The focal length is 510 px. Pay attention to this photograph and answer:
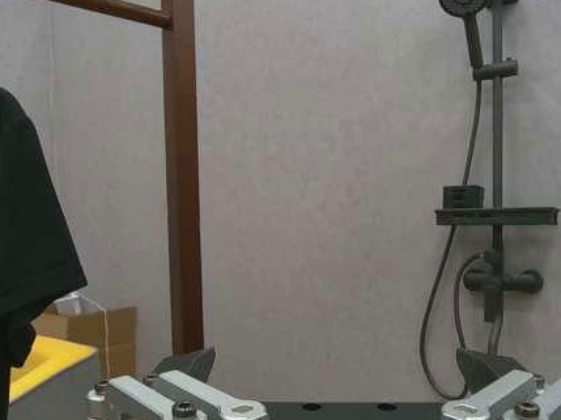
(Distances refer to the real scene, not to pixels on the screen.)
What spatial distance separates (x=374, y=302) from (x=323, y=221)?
0.298 metres

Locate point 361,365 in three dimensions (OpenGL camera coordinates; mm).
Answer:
(245, -470, -1507)

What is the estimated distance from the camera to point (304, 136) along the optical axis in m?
1.648

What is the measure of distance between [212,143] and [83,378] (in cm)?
89.5

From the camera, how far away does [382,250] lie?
4.846 ft

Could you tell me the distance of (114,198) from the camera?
7.329ft

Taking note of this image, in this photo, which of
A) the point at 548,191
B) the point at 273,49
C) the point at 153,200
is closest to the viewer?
the point at 548,191

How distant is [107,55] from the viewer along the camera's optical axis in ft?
7.418

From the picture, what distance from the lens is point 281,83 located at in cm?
170.6

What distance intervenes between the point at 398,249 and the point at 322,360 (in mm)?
440

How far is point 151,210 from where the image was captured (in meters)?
2.091

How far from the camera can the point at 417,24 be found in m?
1.433

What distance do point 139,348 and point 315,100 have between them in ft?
4.105

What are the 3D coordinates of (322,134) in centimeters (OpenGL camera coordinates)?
(13.2, 23.5, -161.0)

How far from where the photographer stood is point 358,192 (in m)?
1.529

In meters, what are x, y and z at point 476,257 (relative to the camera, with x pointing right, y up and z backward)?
(0.501, -0.120, -1.273)

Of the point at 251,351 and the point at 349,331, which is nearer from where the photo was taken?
the point at 349,331

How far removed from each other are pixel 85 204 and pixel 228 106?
918mm

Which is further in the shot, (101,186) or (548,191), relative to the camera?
(101,186)

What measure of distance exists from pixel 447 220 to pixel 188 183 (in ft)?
2.391

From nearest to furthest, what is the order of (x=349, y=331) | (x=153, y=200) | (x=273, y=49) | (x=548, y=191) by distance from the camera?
(x=548, y=191)
(x=349, y=331)
(x=273, y=49)
(x=153, y=200)

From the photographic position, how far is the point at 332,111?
1.589 m
